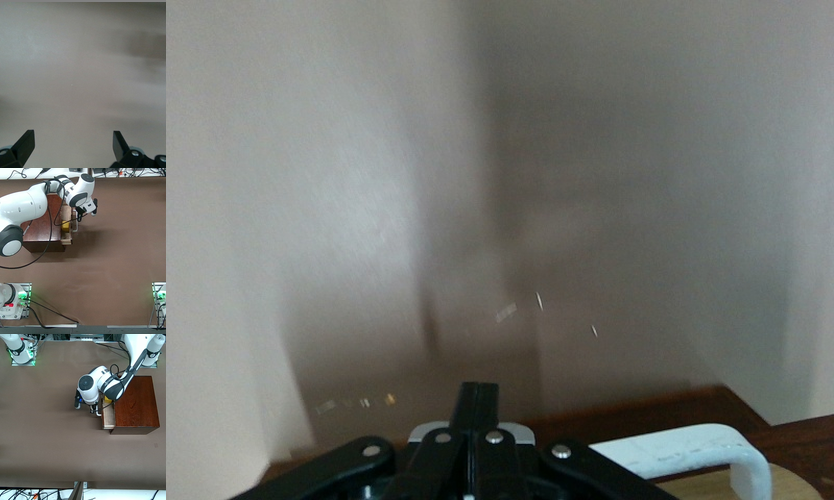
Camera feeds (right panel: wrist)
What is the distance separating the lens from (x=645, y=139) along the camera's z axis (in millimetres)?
259

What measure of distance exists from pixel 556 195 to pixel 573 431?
0.544 feet

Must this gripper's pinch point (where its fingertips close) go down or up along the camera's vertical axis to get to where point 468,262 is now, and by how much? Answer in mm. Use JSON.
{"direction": "up", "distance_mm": 57}

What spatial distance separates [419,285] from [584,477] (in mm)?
188

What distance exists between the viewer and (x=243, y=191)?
0.787 ft

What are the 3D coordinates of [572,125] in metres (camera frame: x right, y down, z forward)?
(0.043, -0.081, 0.251)

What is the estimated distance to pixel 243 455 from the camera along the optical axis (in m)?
0.286

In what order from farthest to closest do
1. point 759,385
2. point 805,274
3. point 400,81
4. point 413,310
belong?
point 759,385 > point 805,274 > point 413,310 > point 400,81

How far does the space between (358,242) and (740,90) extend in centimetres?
26.2

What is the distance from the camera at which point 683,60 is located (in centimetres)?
24.8

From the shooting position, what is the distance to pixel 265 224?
246 millimetres

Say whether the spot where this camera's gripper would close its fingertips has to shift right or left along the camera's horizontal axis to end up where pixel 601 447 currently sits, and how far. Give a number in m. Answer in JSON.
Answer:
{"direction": "right", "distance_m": 0.046}

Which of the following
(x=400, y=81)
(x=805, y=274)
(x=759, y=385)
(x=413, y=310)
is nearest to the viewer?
(x=400, y=81)

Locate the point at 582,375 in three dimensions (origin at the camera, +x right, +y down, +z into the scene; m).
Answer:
(0.058, 0.090, 0.299)

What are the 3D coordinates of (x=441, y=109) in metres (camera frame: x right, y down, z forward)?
(-0.036, -0.086, 0.240)

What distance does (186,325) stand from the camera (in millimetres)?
257

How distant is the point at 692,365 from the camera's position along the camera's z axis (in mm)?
309

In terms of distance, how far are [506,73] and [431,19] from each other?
0.051 meters

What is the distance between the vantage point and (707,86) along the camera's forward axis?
25.4 centimetres

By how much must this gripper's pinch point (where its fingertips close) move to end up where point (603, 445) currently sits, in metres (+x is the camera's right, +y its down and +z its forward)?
(0.048, 0.010, -0.013)

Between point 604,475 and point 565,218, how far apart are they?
185 millimetres

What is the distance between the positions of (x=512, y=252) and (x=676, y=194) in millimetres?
118

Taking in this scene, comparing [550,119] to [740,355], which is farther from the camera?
[740,355]

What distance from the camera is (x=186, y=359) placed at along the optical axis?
26.3 cm

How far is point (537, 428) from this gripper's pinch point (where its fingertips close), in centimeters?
15.0

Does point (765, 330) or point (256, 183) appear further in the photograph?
point (765, 330)

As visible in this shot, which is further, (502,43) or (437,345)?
(437,345)
